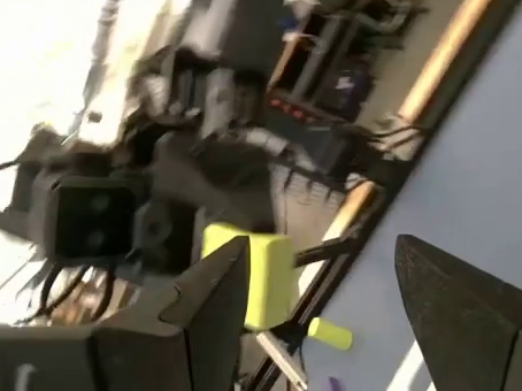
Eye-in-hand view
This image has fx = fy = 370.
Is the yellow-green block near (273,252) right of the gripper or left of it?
left
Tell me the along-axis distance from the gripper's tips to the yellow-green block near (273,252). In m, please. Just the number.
0.011
